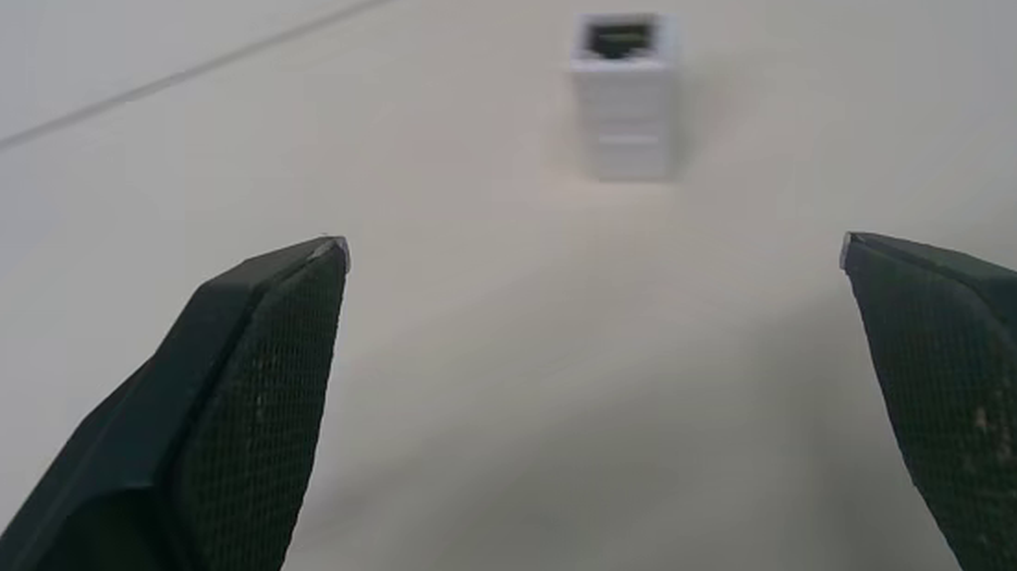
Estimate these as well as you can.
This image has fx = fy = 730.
For the white coupler, is its width over 2 in? Write 1 for yes and 0 for no. 0
How long is the white coupler from one end to the other (inches)? Tell me briefly. close to 1.4 in
